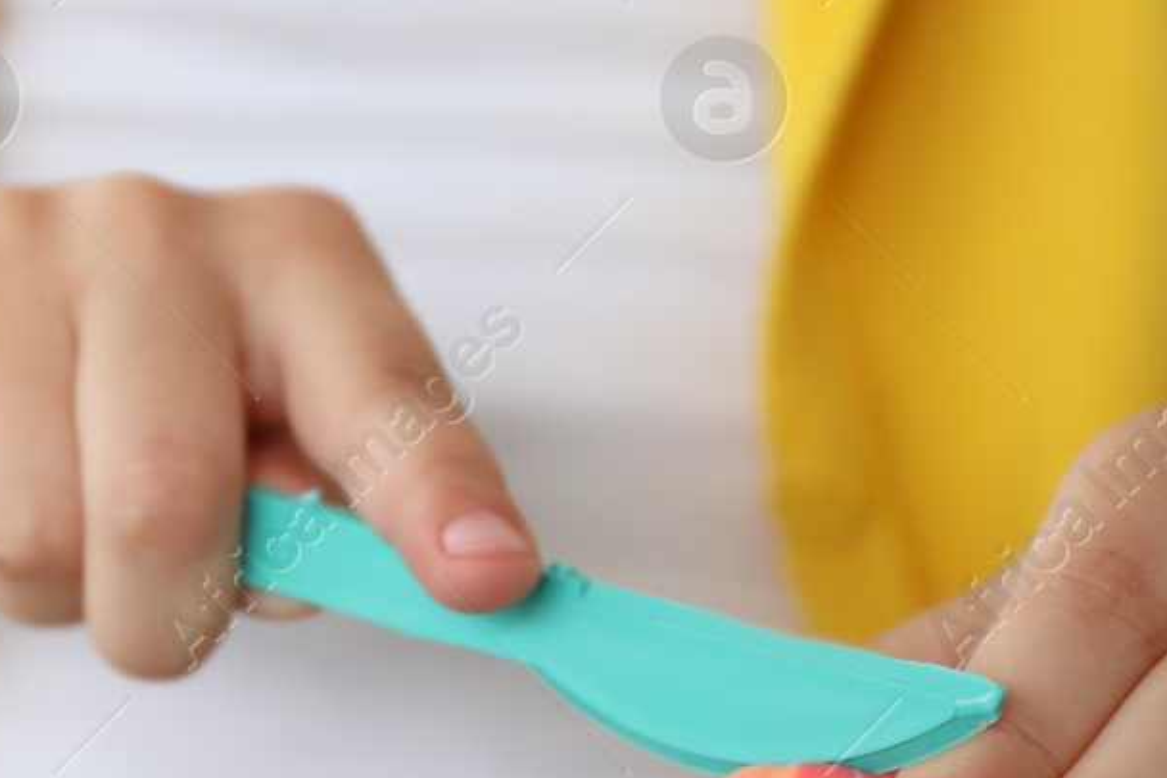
Tell me the width of the teal plastic knife at (638, 654) in the real world. (Unit: cm)
Answer: 1.3 cm
the depth at the teal plastic knife at (638, 654)?
[A] 125.6 cm
[B] 32.0 cm
[C] 16.2 cm
[D] 63.4 cm
Answer: B
